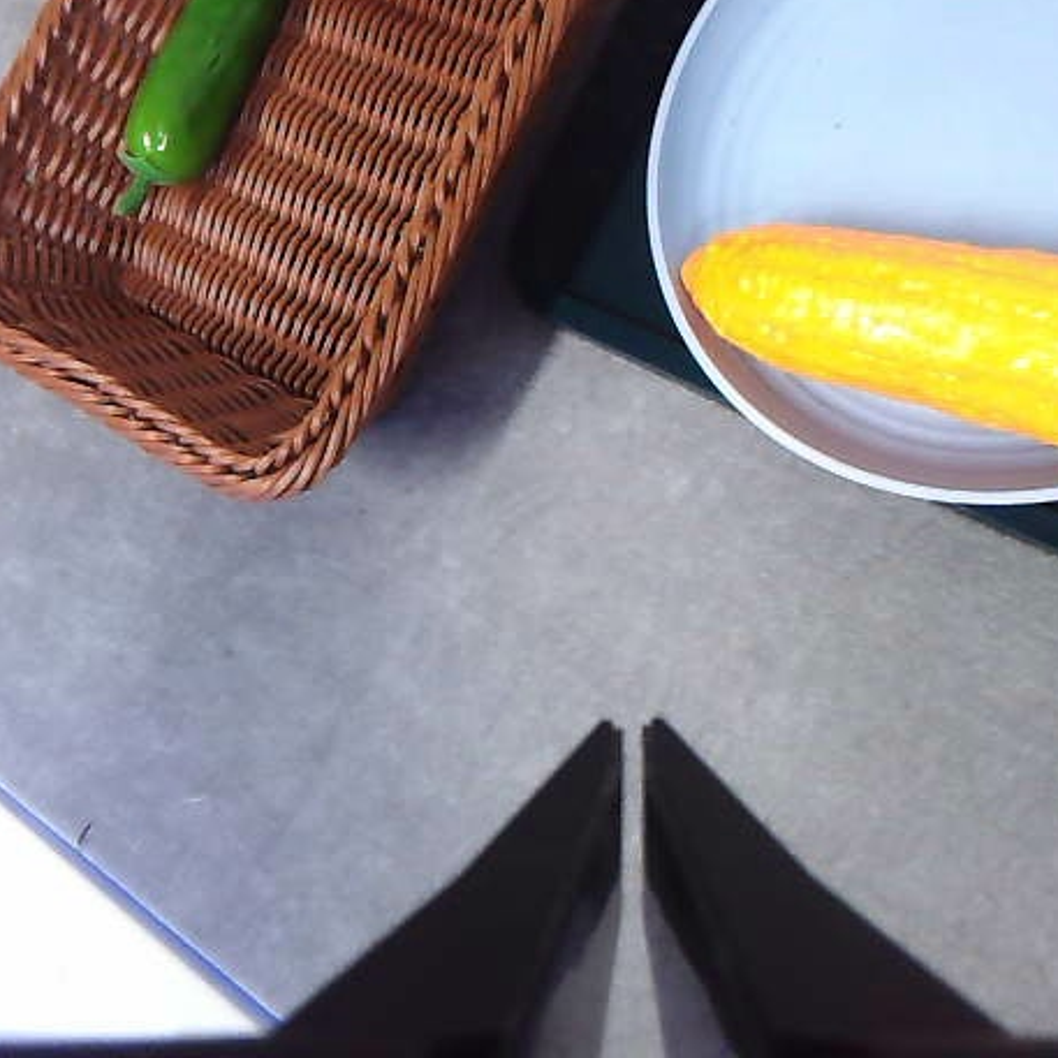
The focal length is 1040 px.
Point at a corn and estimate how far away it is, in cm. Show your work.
Pixel: (945, 336)
Endpoints: (923, 406), (958, 243)
Apparent size = sqrt((958 - 923)^2 + (406 - 243)^2) = 167 px
Physical size ≈ 4.3 cm
Depth = focal length * physical size / apparent size = 1040 * 4.3 / 167 = 26.8 cm
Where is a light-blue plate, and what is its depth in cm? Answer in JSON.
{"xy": [839, 84], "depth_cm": 33.1}
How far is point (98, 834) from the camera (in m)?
0.38
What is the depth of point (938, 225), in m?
0.31
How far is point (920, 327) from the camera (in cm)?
27.1
